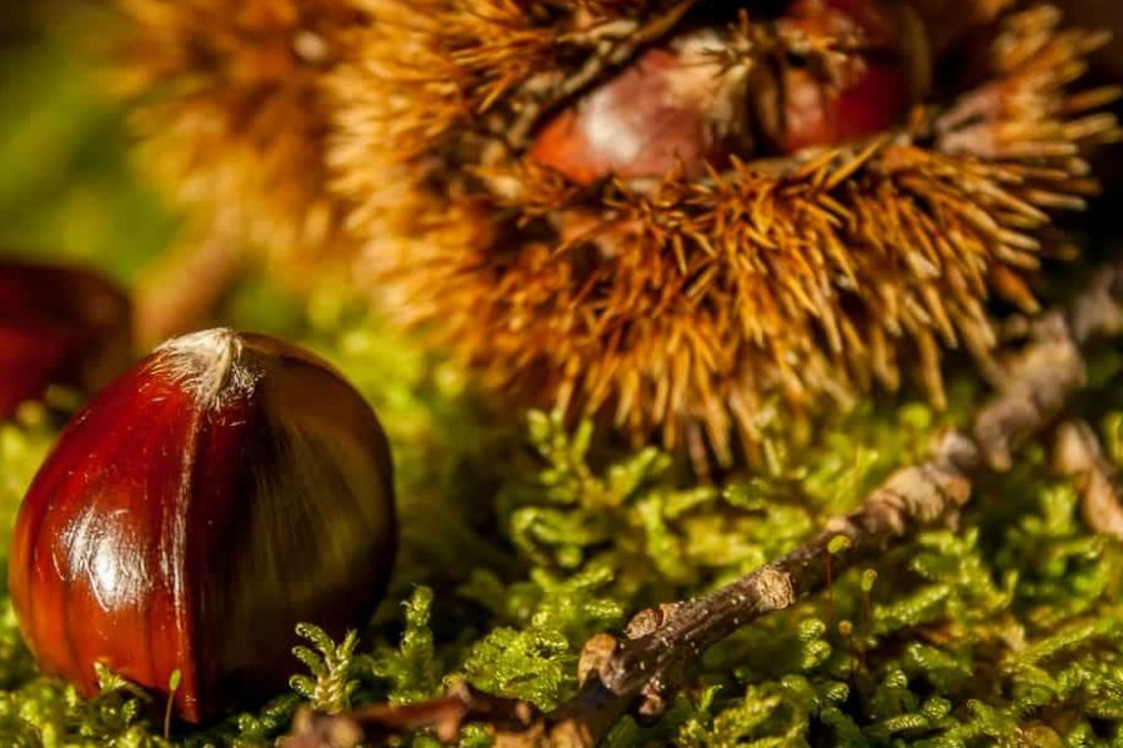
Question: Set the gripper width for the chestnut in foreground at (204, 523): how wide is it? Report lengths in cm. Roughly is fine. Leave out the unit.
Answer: 3

